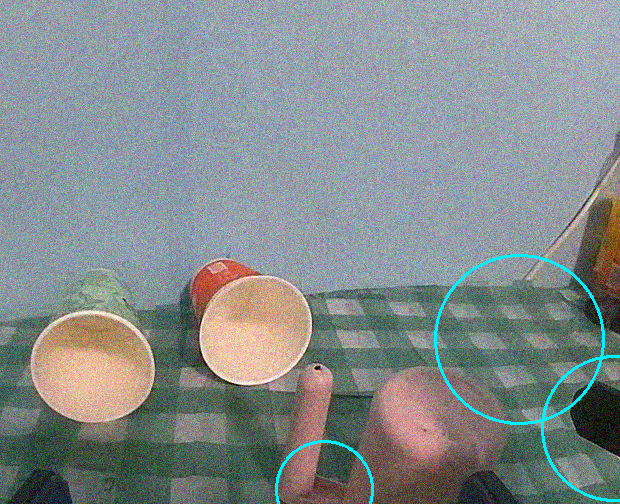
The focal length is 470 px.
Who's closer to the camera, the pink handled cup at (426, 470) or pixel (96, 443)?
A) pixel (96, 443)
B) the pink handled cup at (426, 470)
B) the pink handled cup at (426, 470)
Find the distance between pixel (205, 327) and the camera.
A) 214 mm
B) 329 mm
B) 329 mm
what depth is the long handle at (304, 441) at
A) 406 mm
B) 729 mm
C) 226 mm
C) 226 mm
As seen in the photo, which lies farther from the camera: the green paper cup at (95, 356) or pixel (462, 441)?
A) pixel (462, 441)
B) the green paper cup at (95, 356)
B) the green paper cup at (95, 356)
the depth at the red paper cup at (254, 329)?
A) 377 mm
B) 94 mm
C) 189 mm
A) 377 mm
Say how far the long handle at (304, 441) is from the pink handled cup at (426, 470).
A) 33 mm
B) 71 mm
B) 71 mm
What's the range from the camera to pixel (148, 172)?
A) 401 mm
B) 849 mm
A) 401 mm
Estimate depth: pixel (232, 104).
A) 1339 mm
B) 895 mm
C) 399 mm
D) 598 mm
C) 399 mm
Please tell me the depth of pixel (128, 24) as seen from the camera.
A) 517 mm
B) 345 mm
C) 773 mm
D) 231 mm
B) 345 mm
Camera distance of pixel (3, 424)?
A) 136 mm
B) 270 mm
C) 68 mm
B) 270 mm
